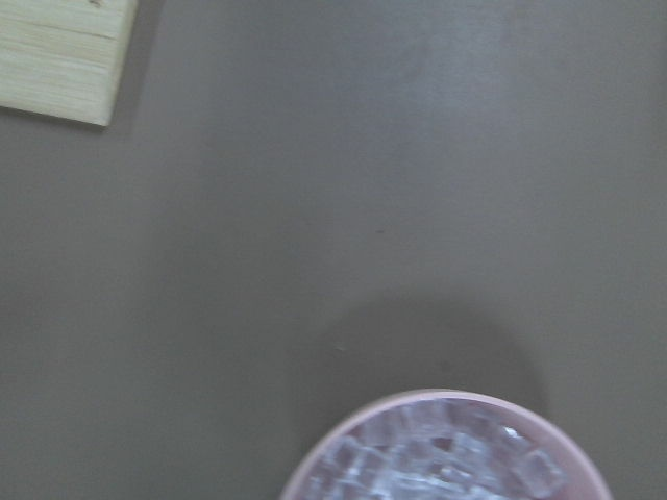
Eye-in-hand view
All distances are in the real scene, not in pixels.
[request] Distance from the point at (504, 18) to the point at (651, 209)? A rough figure will do. Spell it out.
[reply] Nineteen centimetres
[request] How far back from the lens is the point at (50, 484)? A rough figure will do. Spell it out.
[reply] Thirty-seven centimetres
[request] Can you tell how far the point at (504, 18) is from the camera? A rough figure will do. Spell it out.
[reply] Thirty-eight centimetres
[request] depth from camera for the point at (651, 209)
A rough figure will do. Spell it out.
[reply] Thirty-seven centimetres
[request] How far back from the lens is the point at (527, 234)? A rough figure will do. Spell it out.
[reply] Thirty-seven centimetres
